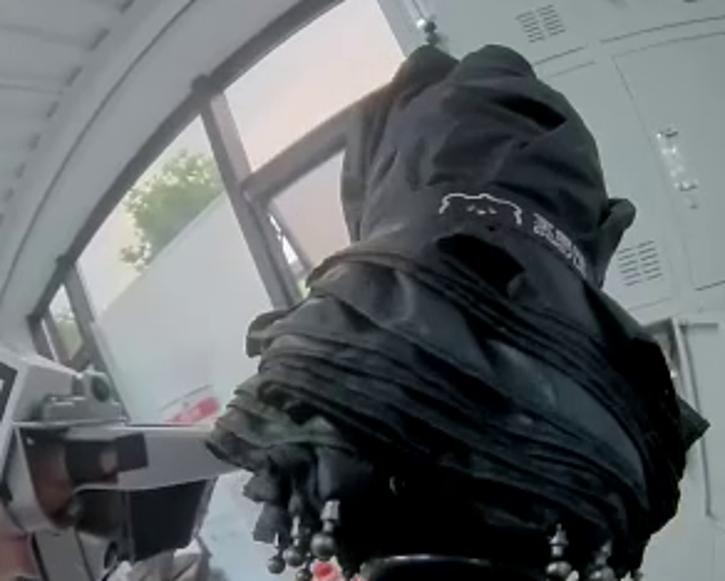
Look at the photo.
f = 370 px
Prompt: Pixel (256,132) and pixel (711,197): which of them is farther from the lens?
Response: pixel (256,132)

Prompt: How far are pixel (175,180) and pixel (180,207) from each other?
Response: 155 mm

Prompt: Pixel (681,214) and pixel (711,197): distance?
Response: 64 mm

